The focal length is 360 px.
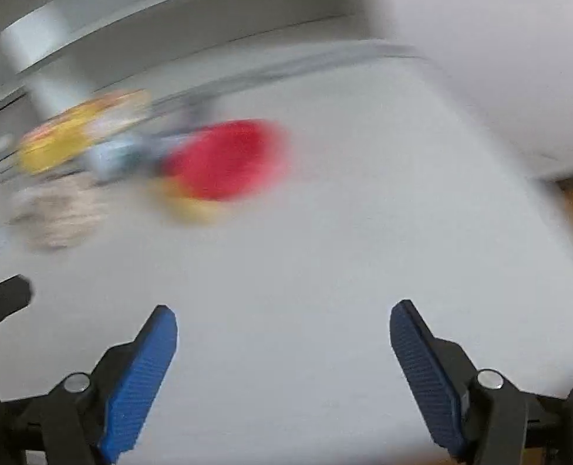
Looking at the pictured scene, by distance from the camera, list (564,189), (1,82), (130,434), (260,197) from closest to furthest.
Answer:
(130,434)
(260,197)
(1,82)
(564,189)

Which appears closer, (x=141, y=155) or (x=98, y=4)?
(x=141, y=155)

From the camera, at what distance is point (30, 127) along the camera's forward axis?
45.3cm

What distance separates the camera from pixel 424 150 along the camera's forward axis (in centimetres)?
25.5

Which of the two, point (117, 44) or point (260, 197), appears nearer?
point (260, 197)

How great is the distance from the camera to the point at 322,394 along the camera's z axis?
6.35 inches

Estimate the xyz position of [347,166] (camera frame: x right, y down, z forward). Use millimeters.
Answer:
(45, -49, 263)

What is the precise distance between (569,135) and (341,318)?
3.556ft

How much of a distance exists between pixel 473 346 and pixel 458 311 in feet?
0.071

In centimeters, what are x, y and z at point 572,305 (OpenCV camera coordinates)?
(15.7, 4.2, 14.8)

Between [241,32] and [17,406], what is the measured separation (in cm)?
59.2

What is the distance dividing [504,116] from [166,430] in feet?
3.089

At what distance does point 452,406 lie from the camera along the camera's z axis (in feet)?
0.215

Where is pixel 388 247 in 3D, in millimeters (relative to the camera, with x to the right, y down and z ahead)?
(60, 9, 208)

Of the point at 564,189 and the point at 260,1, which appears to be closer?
the point at 260,1

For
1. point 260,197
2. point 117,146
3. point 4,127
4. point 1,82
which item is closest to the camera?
point 260,197

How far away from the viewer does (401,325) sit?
0.104 metres

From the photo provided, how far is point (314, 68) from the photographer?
387 millimetres

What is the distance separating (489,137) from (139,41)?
0.541 m

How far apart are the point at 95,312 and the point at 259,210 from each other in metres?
0.140

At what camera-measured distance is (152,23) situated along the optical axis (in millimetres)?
485

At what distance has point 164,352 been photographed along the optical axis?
0.102 metres

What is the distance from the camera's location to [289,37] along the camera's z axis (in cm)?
48.0
